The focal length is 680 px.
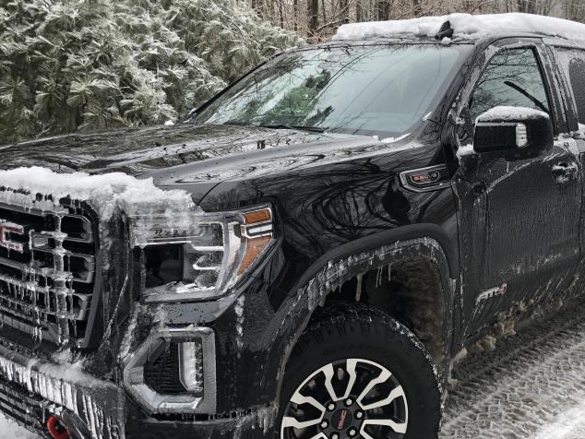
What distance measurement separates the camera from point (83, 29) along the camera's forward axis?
244 inches

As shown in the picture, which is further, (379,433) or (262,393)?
(379,433)

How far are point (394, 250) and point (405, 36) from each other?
1.61 m

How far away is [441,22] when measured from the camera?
3652mm

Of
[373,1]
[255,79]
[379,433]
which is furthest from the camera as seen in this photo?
[373,1]

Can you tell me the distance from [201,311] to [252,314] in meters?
0.17

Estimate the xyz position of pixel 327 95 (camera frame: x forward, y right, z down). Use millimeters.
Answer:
(3582, 186, -659)

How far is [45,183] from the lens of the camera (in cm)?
239

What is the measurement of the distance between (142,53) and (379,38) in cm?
347

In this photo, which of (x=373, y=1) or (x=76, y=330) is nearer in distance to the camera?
(x=76, y=330)

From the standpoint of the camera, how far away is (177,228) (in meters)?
2.21

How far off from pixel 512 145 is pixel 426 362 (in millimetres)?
995

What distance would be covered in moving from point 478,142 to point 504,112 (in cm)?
17

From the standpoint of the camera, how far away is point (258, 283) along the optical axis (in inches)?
89.3

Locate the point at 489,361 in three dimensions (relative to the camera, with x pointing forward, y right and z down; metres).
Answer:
(4.22, 1.25, 0.91)

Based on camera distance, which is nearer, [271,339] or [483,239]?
[271,339]

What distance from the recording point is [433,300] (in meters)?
2.97

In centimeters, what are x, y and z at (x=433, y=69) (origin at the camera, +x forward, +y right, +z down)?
(333, 70, -75)

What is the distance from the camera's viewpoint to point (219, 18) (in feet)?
26.8

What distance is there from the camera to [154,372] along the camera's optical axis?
225cm

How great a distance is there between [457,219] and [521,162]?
0.65 metres

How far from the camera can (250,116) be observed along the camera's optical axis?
12.3ft

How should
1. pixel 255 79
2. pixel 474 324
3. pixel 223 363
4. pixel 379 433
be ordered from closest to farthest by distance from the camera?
1. pixel 223 363
2. pixel 379 433
3. pixel 474 324
4. pixel 255 79
